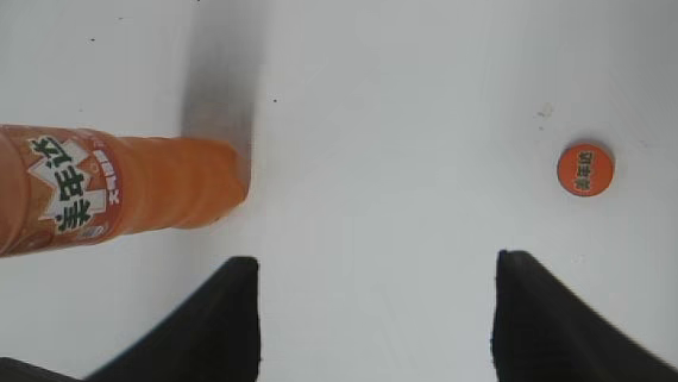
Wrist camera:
The Euclidean distance from the gripper fingertips to the orange label at <73, 168> is 20.1 centimeters.
With the gripper as reference, the orange cap sits to the right.
In camera coordinates, the orange cap has a depth of 32.8 centimeters.
